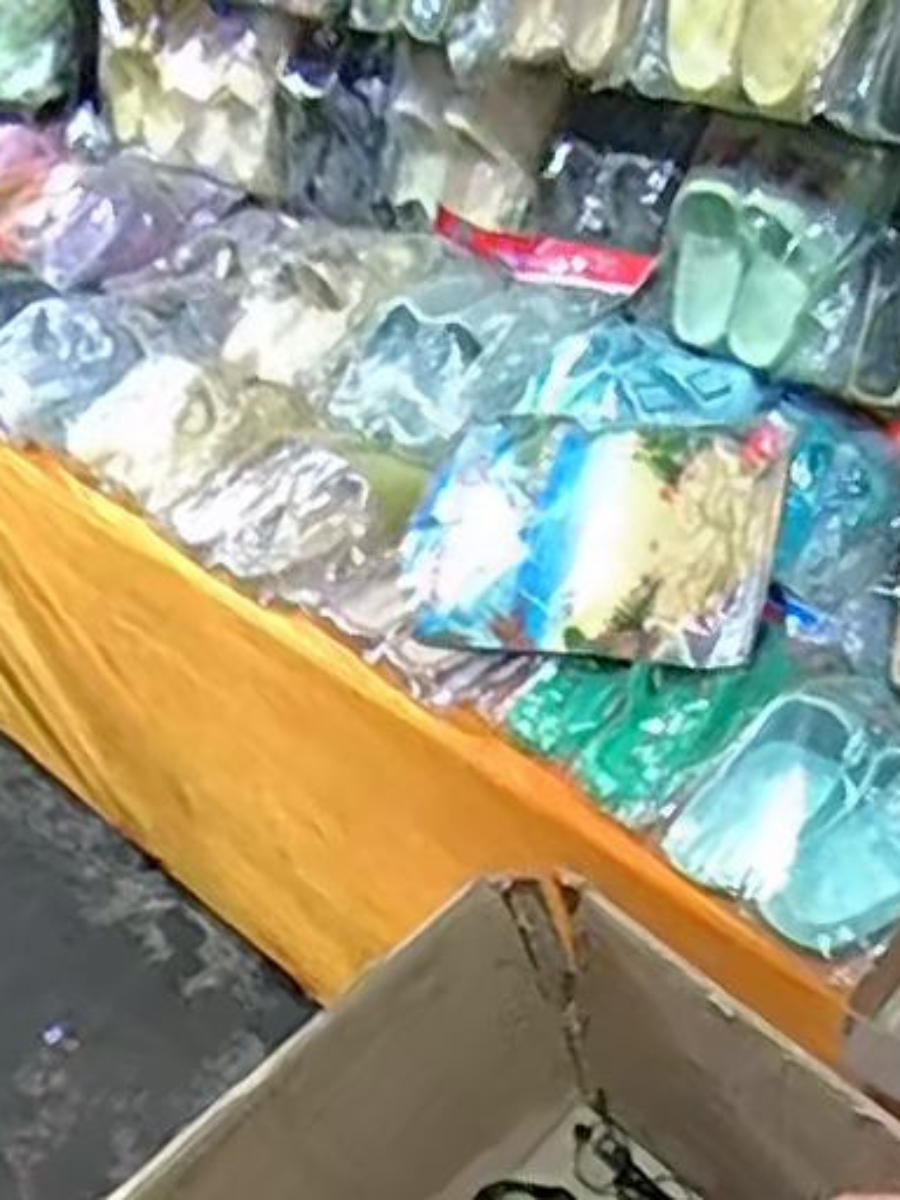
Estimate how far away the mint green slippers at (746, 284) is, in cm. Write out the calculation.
Edges: (760, 188), (760, 370)
Actual size ≈ 16.8 cm
Size in the image = 370 - 188 = 182 px
Focal length ≈ 1340 px
Distance = focal length × actual size / size in the image = 1340 × 16.8 / 182 = 123.7 cm
